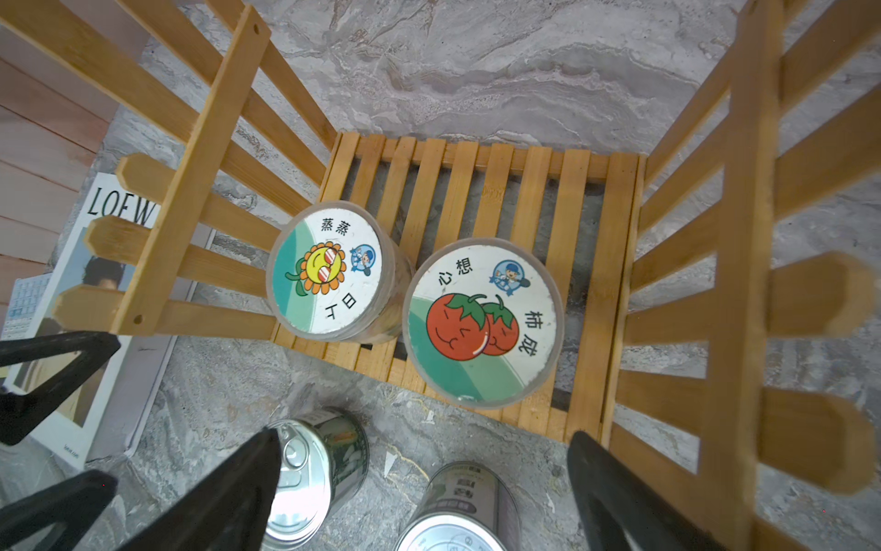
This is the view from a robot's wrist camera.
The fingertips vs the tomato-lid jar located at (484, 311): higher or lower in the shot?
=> lower
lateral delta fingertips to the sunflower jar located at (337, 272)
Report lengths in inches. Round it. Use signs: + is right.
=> -2
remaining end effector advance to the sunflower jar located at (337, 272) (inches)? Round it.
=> 4
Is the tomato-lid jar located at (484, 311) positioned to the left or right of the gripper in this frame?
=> right
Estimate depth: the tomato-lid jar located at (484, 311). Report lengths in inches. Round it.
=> 6
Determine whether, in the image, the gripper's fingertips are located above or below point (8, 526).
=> above
